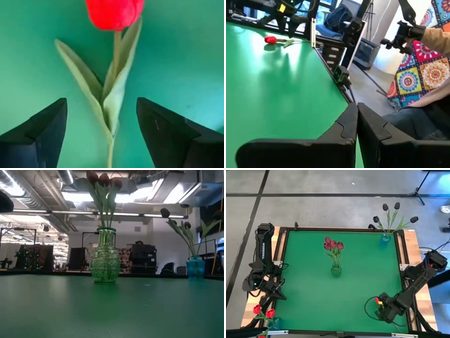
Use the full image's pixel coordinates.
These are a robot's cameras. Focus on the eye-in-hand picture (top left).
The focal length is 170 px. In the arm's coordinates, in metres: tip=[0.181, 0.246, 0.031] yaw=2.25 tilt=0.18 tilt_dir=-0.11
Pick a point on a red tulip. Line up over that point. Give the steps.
Red tulip: pixel (114, 6)
Going straight down, the gripper lands at: (105, 91)
Offset right in the picture ≈ 0.002 m
Offset up in the picture ≈ 0.060 m
Picture right, in the arm's axes = (cos(yaw), sin(yaw)) = (cos(2.25), sin(2.25)) = (-0.628, 0.778)
Picture up, in the arm's axes = (-sin(yaw), cos(yaw)) = (-0.778, -0.628)
Move = offset right × picture right + offset up × picture up = 0.002 × (-0.628, 0.778) + 0.060 × (-0.778, -0.628) = (-0.048, -0.036) m
New position = tip + move = (0.181, 0.246) + (-0.048, -0.036) = (0.133, 0.210) m
Distance to move = √((-0.048)² + (-0.036)²) = 0.060 m
Lined up to begin with (within 0.02 m)? 0.060 ≥ 0.02, so no
